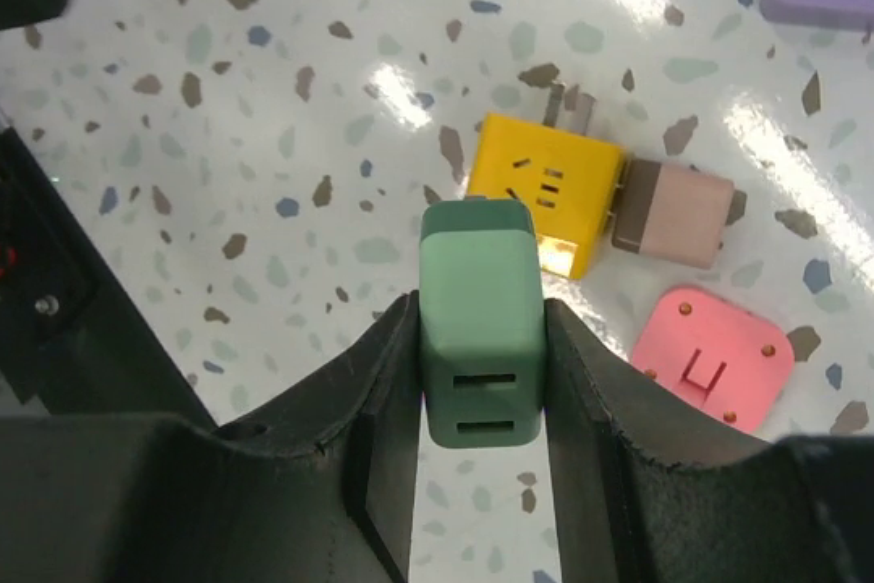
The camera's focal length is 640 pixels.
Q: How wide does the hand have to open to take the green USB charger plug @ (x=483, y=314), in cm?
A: 2.5 cm.
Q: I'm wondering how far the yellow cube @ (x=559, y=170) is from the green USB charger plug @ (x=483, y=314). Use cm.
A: 14.0 cm.
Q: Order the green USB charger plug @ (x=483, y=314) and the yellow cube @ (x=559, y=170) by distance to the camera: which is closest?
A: The green USB charger plug.
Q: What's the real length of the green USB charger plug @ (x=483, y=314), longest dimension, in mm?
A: 55 mm.
